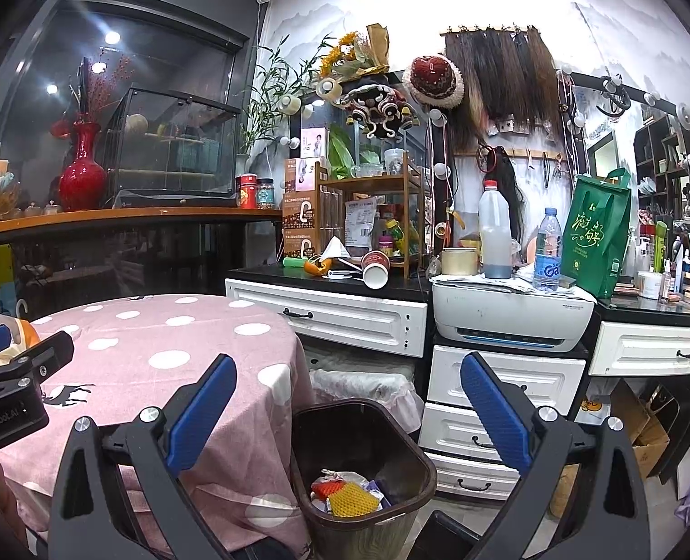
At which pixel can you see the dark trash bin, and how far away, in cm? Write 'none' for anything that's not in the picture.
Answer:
(362, 479), 54.7 cm
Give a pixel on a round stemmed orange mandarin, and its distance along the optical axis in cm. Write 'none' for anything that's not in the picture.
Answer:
none
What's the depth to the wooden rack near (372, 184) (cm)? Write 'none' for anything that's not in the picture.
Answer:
Approximately 94.2 cm
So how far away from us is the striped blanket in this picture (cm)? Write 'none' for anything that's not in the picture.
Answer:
none
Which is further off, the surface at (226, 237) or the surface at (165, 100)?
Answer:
The surface at (226, 237)
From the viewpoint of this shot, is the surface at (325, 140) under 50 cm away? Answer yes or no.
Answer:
No
